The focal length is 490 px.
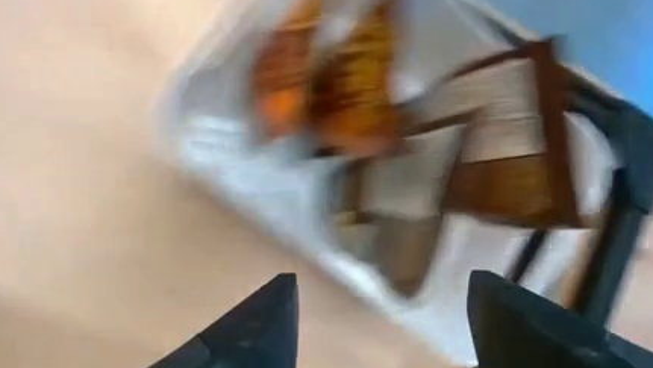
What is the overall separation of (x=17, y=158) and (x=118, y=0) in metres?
0.098

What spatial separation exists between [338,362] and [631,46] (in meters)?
1.487

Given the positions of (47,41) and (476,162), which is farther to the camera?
(47,41)

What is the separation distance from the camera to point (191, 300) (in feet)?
0.888

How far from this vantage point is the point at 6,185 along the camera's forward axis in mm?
248

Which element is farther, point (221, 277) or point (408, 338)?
point (408, 338)

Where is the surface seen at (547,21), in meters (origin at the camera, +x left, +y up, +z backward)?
(-0.572, 0.417, -1.291)

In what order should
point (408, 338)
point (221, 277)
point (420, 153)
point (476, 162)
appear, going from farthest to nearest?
point (408, 338) → point (221, 277) → point (420, 153) → point (476, 162)

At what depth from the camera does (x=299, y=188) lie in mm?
287

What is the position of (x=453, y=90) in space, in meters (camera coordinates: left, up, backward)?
(-0.059, 0.043, -0.229)

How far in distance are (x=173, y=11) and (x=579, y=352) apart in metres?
0.266

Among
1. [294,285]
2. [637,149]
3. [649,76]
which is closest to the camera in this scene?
[294,285]

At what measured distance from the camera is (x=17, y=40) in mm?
252

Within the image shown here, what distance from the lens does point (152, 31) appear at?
0.270m

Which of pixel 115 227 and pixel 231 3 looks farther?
pixel 231 3

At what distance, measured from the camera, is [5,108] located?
0.817 ft

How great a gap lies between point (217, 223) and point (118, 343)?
0.083 metres

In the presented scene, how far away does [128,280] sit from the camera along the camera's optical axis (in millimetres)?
262

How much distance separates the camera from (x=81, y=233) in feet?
0.841

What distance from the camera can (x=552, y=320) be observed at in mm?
78

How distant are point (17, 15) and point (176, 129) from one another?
94mm

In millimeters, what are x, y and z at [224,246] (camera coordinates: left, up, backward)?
(57, -36, -277)

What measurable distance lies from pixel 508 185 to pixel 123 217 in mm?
194
